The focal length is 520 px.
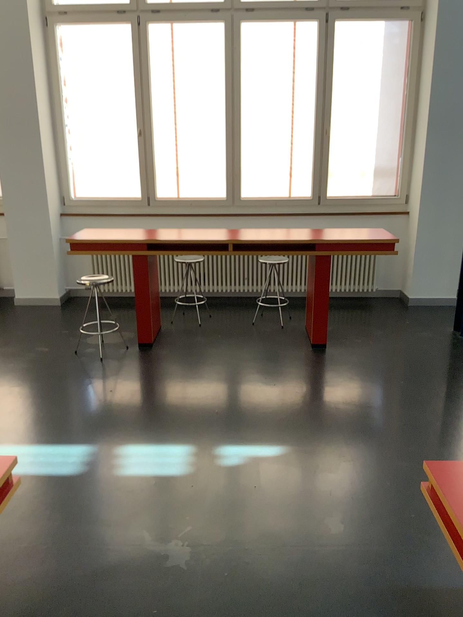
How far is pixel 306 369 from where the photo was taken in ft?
12.4

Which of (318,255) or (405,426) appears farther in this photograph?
(318,255)

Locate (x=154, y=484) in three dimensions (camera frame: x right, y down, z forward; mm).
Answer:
(-368, 882, 2488)

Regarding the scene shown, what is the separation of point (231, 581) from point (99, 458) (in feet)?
3.48

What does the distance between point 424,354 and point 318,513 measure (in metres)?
2.17

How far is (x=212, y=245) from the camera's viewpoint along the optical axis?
13.0ft

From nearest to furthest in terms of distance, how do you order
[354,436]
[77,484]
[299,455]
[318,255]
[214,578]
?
[214,578]
[77,484]
[299,455]
[354,436]
[318,255]

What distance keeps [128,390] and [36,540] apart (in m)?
1.37

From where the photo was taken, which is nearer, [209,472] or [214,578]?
[214,578]

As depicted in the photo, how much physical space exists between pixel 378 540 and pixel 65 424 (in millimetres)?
1841

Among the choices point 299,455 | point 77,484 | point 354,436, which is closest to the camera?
point 77,484

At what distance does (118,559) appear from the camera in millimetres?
2039

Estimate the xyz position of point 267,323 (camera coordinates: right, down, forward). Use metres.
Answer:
(0.34, 0.20, 4.75)

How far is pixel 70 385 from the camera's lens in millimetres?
3516

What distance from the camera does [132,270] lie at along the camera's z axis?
13.4 feet

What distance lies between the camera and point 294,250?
3984mm

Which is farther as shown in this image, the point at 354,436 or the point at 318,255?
the point at 318,255

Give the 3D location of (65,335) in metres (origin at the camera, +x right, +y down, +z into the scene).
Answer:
(-1.45, 0.29, 4.50)

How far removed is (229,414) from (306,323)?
1268mm

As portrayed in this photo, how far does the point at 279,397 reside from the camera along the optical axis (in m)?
3.35

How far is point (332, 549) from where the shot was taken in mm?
2076

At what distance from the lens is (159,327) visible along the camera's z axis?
15.1ft

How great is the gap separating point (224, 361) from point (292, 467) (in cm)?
141
